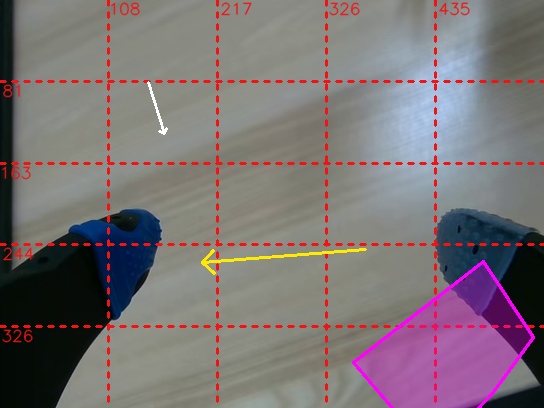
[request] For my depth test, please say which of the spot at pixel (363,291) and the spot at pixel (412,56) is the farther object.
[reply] the spot at pixel (412,56)
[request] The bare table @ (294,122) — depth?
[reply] roughly 24.6 centimeters
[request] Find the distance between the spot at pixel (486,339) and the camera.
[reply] roughly 18.2 centimeters
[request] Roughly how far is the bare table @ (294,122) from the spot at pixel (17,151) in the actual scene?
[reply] roughly 23.9 centimeters
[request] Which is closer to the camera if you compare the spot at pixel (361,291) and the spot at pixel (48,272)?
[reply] the spot at pixel (48,272)
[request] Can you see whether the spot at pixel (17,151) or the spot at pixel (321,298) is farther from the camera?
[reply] the spot at pixel (17,151)
